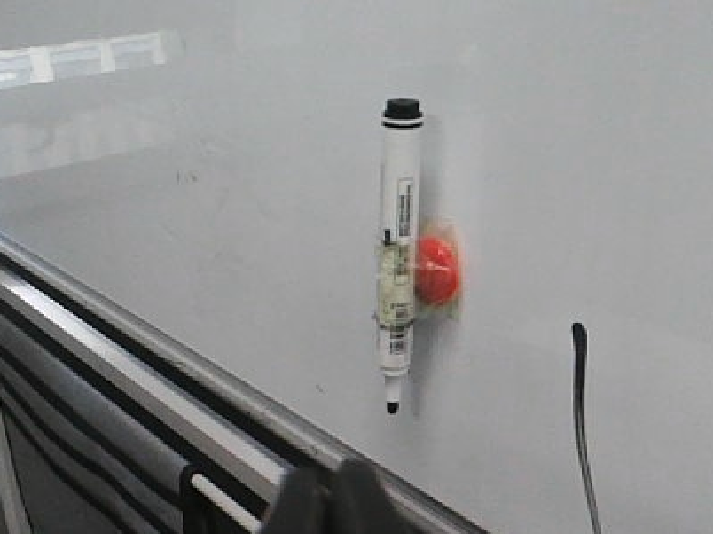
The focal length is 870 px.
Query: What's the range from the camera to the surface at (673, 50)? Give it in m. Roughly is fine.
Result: 0.26 metres
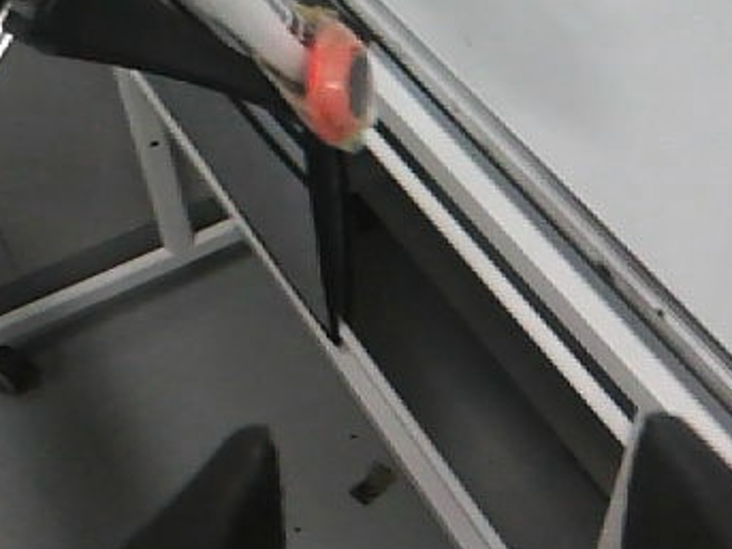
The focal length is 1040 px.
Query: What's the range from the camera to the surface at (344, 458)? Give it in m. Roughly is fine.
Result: 1.22 metres
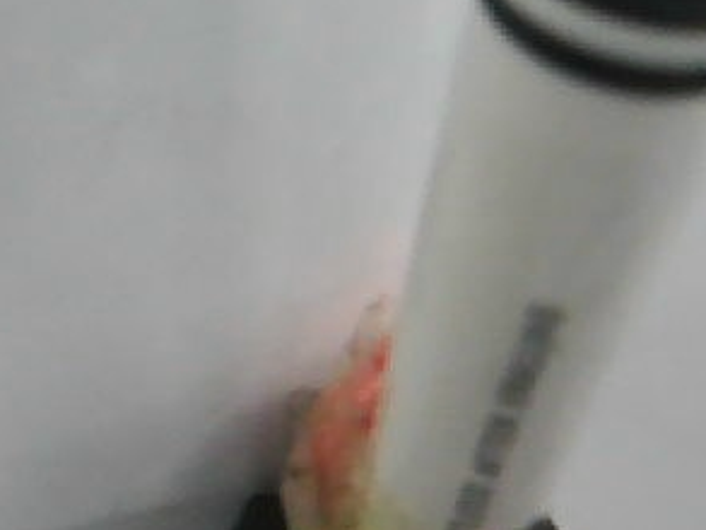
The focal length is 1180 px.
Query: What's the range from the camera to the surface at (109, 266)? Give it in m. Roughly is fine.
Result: 0.10 metres
